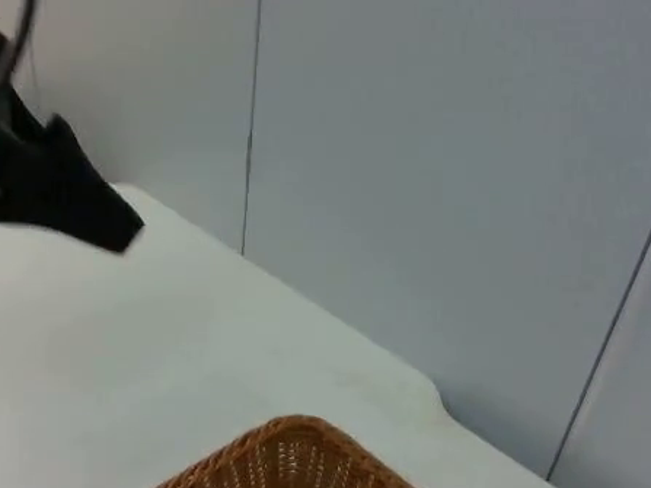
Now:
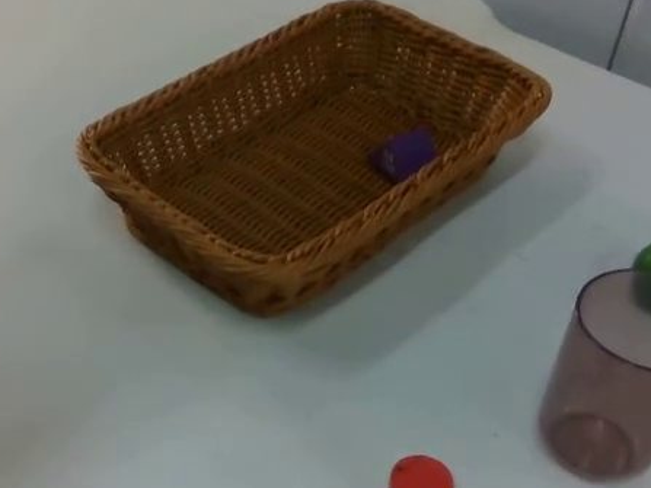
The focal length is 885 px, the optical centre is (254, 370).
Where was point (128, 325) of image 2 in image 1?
out of view
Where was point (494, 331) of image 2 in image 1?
out of view
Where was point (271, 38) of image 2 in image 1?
[211, 460]
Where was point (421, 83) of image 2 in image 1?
out of view
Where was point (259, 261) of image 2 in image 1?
out of view
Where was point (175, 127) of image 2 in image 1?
out of view
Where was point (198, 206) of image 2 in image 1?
out of view
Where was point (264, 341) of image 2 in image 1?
out of view
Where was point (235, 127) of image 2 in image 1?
out of view
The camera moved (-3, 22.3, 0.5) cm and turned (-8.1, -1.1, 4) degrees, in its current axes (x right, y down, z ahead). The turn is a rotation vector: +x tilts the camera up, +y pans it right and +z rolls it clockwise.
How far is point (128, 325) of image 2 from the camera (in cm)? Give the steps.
Same point in image 1: out of view, so can't triangulate
Estimated depth ≈ 55.4 cm
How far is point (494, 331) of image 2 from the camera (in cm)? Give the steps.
Same point in image 1: out of view, so can't triangulate
Estimated depth ≈ 55.1 cm
